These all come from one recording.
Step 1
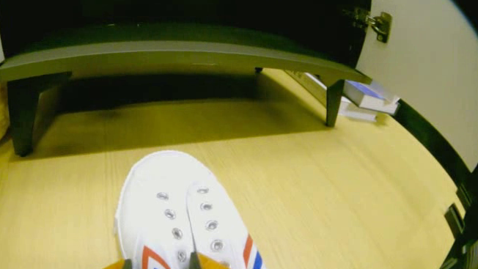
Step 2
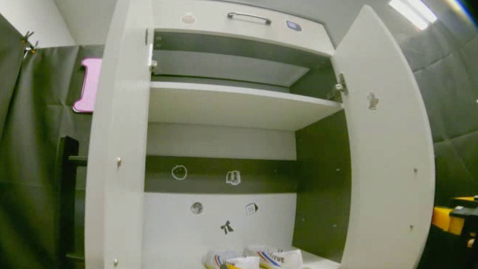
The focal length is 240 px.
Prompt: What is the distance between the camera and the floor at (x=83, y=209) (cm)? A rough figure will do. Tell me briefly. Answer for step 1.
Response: Roughly 14cm from the viewpoint.

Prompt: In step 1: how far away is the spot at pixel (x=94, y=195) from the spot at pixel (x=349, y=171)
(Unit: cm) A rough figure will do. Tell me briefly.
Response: Best guess: 28cm.

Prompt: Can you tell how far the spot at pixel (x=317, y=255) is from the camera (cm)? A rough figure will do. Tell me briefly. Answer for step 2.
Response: About 60cm.

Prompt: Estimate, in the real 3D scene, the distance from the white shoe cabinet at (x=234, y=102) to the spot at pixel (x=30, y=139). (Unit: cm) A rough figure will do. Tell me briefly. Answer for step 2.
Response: Around 96cm, point to point.

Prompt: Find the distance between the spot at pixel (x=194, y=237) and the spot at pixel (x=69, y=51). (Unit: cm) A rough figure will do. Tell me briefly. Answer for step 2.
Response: Roughly 125cm in a straight line.

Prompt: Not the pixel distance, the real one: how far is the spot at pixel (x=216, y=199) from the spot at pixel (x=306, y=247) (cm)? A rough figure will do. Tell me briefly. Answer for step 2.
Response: 36cm

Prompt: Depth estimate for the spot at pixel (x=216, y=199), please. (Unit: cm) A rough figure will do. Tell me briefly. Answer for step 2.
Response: The depth is 71cm.

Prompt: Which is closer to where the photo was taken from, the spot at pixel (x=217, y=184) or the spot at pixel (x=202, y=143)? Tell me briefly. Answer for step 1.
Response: The spot at pixel (x=217, y=184) is nearer the lens.

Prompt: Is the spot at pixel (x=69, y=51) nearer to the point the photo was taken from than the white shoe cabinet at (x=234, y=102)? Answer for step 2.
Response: No.

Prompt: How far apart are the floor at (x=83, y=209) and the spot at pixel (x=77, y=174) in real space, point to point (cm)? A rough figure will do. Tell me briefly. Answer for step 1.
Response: Just about 4cm.

